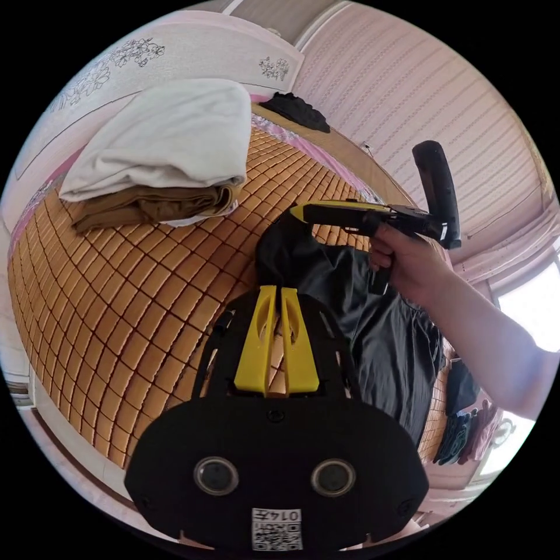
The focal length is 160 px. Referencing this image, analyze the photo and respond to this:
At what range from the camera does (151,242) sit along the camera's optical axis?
0.201m

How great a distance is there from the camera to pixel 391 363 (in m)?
0.327

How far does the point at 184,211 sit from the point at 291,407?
10.47 inches

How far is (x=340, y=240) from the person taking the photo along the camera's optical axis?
388 mm

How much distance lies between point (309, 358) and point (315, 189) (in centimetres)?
49.8

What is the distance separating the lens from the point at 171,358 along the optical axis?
6.71 inches

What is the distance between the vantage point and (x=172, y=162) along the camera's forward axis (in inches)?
5.32

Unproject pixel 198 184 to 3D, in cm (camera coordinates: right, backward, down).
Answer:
(-11.7, -18.5, -14.1)

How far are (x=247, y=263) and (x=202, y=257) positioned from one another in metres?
0.072

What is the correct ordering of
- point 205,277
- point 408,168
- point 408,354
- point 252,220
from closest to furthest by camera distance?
point 205,277, point 252,220, point 408,354, point 408,168

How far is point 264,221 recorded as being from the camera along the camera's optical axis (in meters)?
0.310

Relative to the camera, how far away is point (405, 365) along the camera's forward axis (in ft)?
1.159

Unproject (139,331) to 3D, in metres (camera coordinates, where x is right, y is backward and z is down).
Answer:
(-0.186, -0.161, 0.059)

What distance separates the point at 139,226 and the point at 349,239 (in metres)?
0.464

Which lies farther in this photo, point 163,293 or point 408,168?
point 408,168

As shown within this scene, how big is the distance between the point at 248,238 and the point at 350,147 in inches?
54.60

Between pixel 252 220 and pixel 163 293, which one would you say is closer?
pixel 163 293

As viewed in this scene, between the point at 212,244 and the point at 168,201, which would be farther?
the point at 212,244

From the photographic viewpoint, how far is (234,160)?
19.6cm

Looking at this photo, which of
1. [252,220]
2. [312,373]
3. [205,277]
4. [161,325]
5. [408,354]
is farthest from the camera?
[408,354]

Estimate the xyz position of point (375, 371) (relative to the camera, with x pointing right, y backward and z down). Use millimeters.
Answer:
(202, -296, 184)

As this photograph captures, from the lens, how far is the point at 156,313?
17.9 centimetres

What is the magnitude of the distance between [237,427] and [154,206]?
0.863 ft
